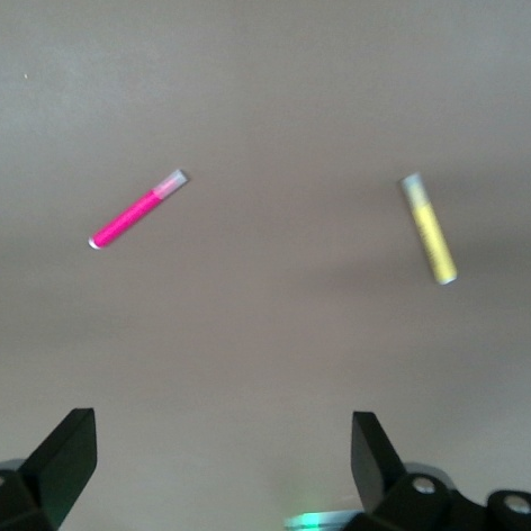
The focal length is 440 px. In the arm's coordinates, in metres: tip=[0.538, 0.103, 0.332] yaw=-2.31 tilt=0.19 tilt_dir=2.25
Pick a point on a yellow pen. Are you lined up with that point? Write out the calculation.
Yellow pen: pixel (423, 213)
Going straight down, the gripper lands at: (252, 225)
Error right in the picture ≈ 0.186 m
Error up in the picture ≈ 0.014 m
Picture right, in the arm's axes = (cos(yaw), sin(yaw)) = (cos(-2.31), sin(-2.31)) = (-0.674, -0.739)
Picture up, in the arm's axes = (-sin(yaw), cos(yaw)) = (0.739, -0.674)
Move = error right × picture right + error up × picture up = 0.186 × (-0.674, -0.739) + 0.014 × (0.739, -0.674) = (-0.115, -0.147) m
New position = tip + move = (0.538, 0.103) + (-0.115, -0.147) = (0.423, -0.044) m
Length of the move = √((-0.115)² + (-0.147)²) = 0.187 m
Lined up (within 0.02 m)? 0.187 ≥ 0.02, so no
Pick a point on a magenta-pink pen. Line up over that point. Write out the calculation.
Magenta-pink pen: pixel (178, 179)
Going straight down, the gripper lands at: (252, 225)
Error right in the picture ≈ -0.079 m
Error up in the picture ≈ 0.052 m
Picture right, in the arm's axes = (cos(yaw), sin(yaw)) = (cos(-2.31), sin(-2.31)) = (-0.674, -0.739)
Picture up, in the arm's axes = (-sin(yaw), cos(yaw)) = (0.739, -0.674)
Move = error right × picture right + error up × picture up = -0.079 × (-0.674, -0.739) + 0.052 × (0.739, -0.674) = (0.092, 0.023) m
New position = tip + move = (0.538, 0.103) + (0.092, 0.023) = (0.630, 0.126) m
Length of the move = √(0.092² + 0.023²) = 0.095 m
Lined up before moving (within 0.02 m)? 0.095 ≥ 0.02, so no
